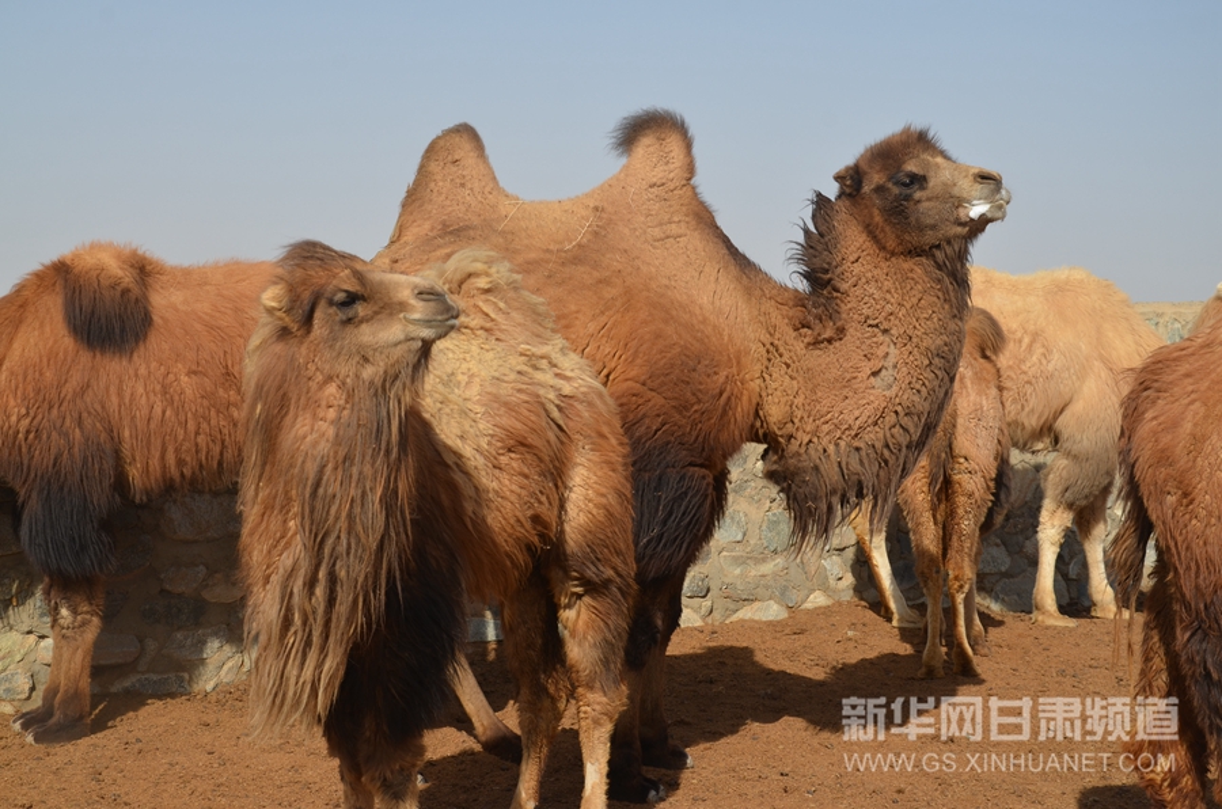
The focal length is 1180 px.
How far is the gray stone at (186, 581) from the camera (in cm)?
665.4
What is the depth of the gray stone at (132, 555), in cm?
657.4
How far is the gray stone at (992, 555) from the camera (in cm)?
969.5
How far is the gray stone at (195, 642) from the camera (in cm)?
668.4
